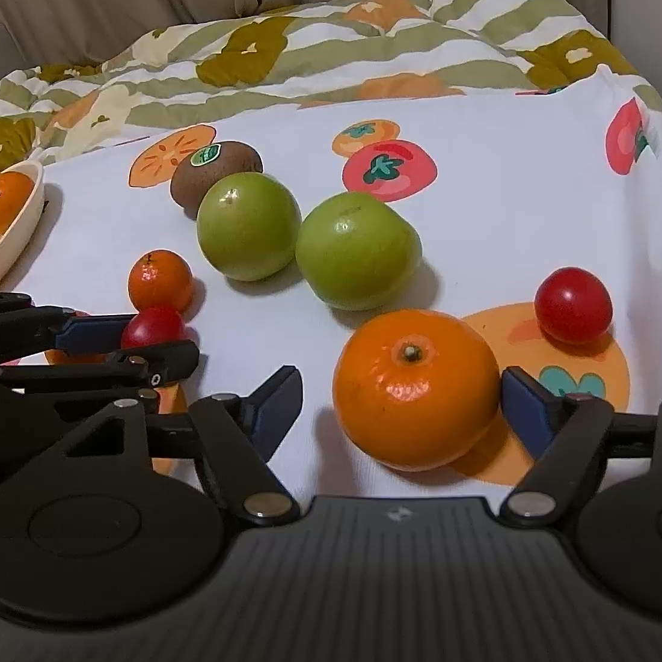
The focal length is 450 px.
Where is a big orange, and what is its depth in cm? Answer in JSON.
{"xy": [415, 389], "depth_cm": 13.3}
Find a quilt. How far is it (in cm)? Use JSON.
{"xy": [270, 49], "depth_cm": 83.7}
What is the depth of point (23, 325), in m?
0.149
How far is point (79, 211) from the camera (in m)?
0.309
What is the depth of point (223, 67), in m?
0.879
